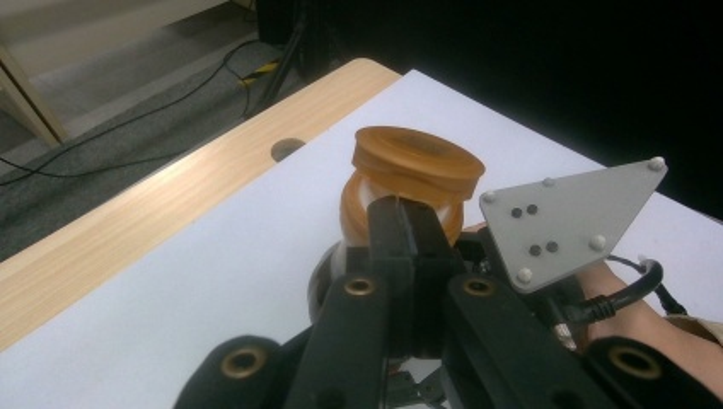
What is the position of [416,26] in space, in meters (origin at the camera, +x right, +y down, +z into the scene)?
(0.163, -0.529, 1.093)

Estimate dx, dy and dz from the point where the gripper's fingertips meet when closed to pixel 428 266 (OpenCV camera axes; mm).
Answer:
(5, 6, -33)

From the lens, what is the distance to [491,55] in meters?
0.949

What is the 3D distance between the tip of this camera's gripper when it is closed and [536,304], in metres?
0.087

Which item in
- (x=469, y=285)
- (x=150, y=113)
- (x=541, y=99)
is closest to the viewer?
(x=469, y=285)

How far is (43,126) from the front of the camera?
1251mm

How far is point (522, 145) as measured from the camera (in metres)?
0.501

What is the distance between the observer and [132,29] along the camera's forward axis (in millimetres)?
1328

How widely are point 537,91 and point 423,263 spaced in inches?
37.92

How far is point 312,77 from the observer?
5.255 ft

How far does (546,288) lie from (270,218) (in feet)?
0.959

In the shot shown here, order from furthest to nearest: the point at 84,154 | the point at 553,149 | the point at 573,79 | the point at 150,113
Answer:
the point at 150,113
the point at 84,154
the point at 573,79
the point at 553,149

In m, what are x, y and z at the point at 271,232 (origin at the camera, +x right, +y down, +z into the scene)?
(-0.092, 0.029, 0.380)

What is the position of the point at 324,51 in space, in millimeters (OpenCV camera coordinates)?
(-152, -630, 1521)

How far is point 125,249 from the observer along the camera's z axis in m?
0.376

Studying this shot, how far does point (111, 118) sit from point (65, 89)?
27.1cm

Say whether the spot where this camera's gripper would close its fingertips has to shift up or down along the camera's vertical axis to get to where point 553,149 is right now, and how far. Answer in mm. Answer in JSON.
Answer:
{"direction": "up", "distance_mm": 84}

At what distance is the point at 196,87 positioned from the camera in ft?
5.203

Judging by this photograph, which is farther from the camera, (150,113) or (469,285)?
(150,113)

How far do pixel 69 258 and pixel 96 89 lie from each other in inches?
58.74

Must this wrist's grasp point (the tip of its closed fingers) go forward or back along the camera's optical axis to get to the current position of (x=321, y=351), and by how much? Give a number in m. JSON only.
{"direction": "back", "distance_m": 0.057}

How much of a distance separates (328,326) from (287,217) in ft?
1.113

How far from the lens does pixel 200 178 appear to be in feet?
1.446

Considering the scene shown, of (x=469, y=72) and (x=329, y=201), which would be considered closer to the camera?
(x=329, y=201)

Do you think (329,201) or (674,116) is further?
(674,116)

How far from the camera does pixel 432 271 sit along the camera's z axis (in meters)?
0.081

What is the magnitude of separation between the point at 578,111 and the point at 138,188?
892 millimetres
